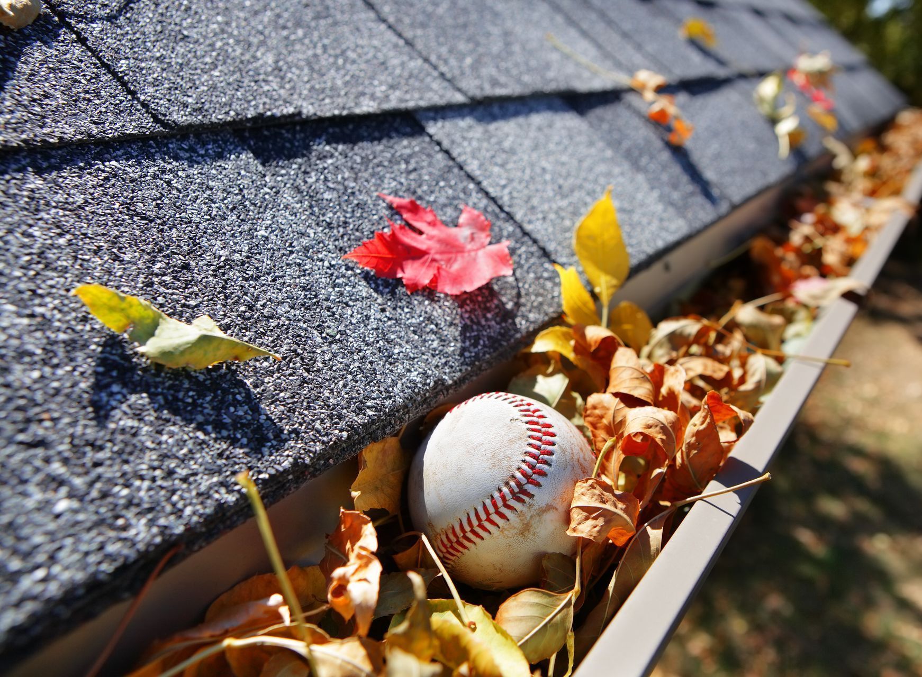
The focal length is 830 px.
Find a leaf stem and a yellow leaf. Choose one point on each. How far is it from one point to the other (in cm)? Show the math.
Leaf stem: pixel (273, 554), depth ~ 24.8 cm
Yellow leaf: pixel (166, 331), depth ~ 28.4 cm
Difference across the image ~ 8.0 cm
Depth difference = 28.4 - 24.8 = 3.6 cm
Total distance = sqrt(difference across the image**2 + depth difference**2) = sqrt(8.0**2 + 3.6**2) = 8.8 cm
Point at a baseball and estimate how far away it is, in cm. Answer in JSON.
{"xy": [498, 488], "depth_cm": 32.3}
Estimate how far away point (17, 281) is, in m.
0.278
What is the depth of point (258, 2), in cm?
43.0
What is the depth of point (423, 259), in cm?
37.7
